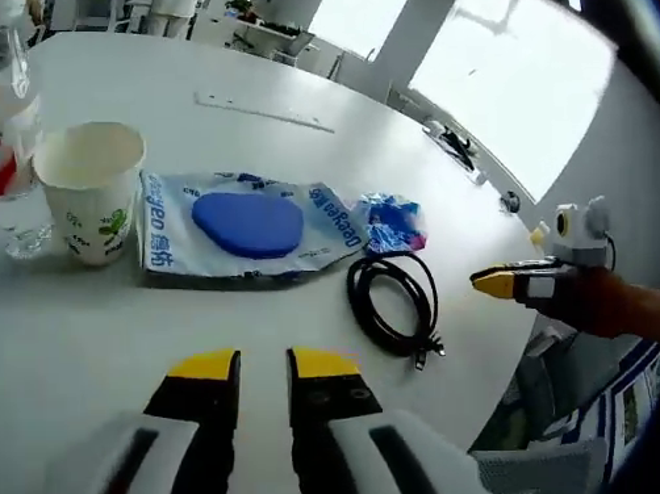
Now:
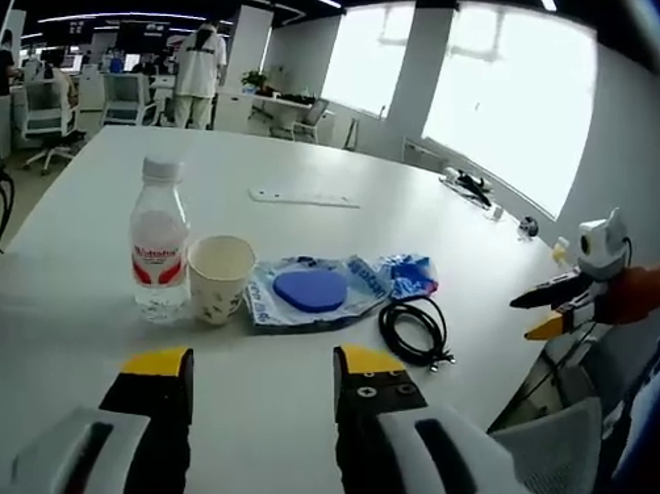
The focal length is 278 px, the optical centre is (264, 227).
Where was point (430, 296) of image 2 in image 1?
[417, 254]
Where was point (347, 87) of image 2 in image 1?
[337, 25]
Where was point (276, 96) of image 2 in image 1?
[259, 23]
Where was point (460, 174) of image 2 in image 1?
[446, 130]
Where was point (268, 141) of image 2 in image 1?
[238, 54]
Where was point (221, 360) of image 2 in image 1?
[88, 327]
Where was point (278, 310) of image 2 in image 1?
[192, 250]
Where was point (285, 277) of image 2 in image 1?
[213, 200]
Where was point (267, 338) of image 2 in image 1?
[170, 293]
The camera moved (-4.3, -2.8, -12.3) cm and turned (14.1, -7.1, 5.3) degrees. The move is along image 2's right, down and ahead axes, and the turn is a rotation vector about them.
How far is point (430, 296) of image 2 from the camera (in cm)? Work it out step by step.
Match in image 1: (417, 254)
Lens distortion: too large to triangulate
Estimated depth ≈ 41.6 cm
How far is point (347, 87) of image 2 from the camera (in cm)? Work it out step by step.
Match in image 1: (337, 25)
Lens distortion: too large to triangulate
Estimated depth ≈ 379.5 cm
